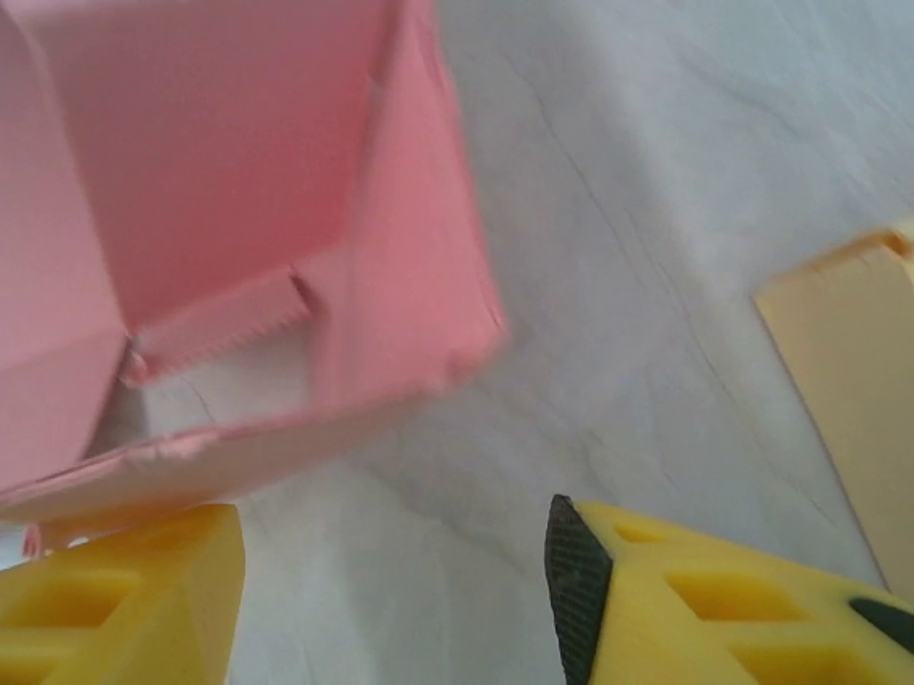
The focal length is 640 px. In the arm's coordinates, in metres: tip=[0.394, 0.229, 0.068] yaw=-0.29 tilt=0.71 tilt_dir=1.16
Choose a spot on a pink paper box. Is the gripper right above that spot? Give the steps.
Pink paper box: pixel (173, 139)
Spot straight below the gripper: (374, 510)
Gap right in the image ≈ -0.027 m
Gap up in the image ≈ 0.045 m
Image right, in the arm's axes = (cos(yaw), sin(yaw)) = (cos(-0.29), sin(-0.29)) = (0.958, -0.286)
Image up, in the arm's axes = (-sin(yaw), cos(yaw)) = (0.286, 0.958)
Move = gap right · image right + gap up · image up = -0.027 · (0.958, -0.286) + 0.045 · (0.286, 0.958) = (-0.013, 0.051) m
Target = tip + move = (0.394, 0.229) + (-0.013, 0.051) = (0.381, 0.280) m
Length of the move = √((-0.013)² + 0.051²) = 0.053 m
Lined up (within 0.02 m)? 0.053 ≥ 0.02, so no
